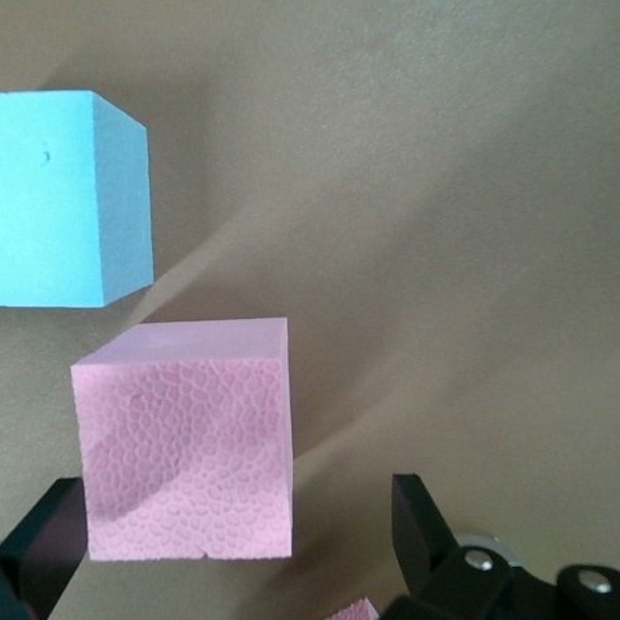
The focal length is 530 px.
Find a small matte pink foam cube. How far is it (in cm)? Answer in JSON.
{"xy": [184, 401], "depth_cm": 14.9}
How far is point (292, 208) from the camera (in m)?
0.20
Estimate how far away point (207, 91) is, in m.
0.20
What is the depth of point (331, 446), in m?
0.21
